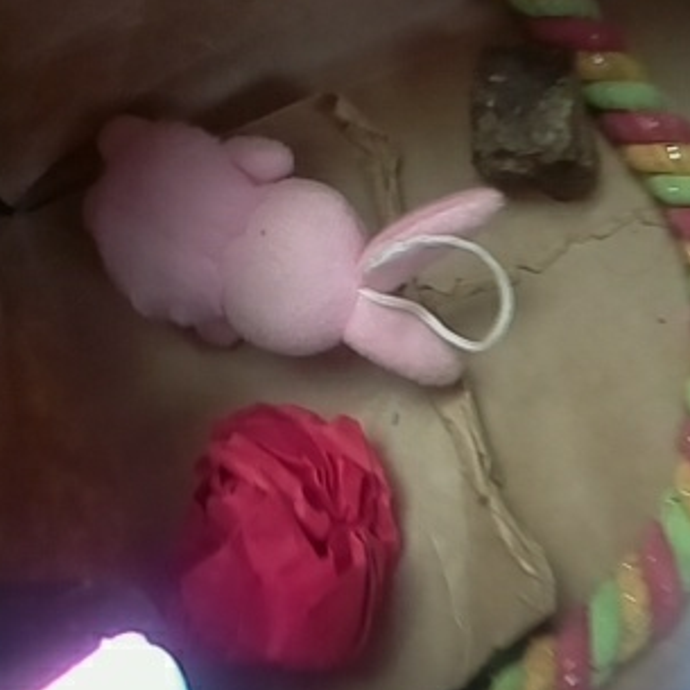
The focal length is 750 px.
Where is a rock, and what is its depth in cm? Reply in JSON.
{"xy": [530, 130], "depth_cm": 17.9}
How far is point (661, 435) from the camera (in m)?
0.199
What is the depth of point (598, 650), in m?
0.183
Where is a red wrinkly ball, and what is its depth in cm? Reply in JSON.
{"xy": [283, 537], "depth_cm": 15.2}
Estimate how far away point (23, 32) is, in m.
0.146
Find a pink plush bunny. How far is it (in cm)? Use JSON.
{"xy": [256, 249], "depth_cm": 16.1}
